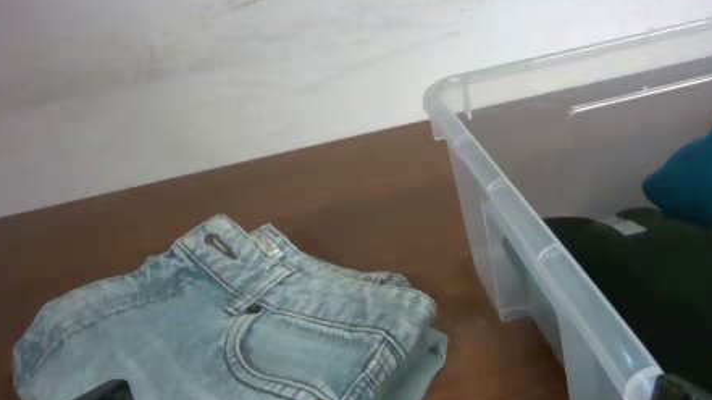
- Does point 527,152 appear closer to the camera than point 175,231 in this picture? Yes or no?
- yes
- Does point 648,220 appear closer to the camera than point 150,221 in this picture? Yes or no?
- yes
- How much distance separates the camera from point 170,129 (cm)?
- 62.0 cm
